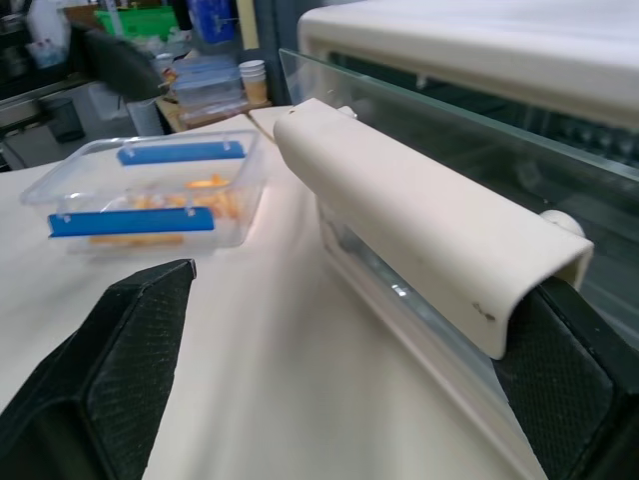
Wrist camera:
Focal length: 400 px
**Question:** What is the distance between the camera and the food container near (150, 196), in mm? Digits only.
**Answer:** 337

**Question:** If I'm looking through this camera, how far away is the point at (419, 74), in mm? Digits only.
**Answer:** 168

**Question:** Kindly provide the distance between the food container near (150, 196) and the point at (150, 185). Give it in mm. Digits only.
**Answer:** 143

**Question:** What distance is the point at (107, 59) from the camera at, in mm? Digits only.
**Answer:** 194

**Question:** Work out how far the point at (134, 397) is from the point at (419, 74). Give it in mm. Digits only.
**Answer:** 160

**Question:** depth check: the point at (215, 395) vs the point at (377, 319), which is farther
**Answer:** point at (377, 319)

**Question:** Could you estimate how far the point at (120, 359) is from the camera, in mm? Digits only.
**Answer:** 64

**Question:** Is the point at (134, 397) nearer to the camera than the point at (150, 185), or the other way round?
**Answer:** point at (134, 397)

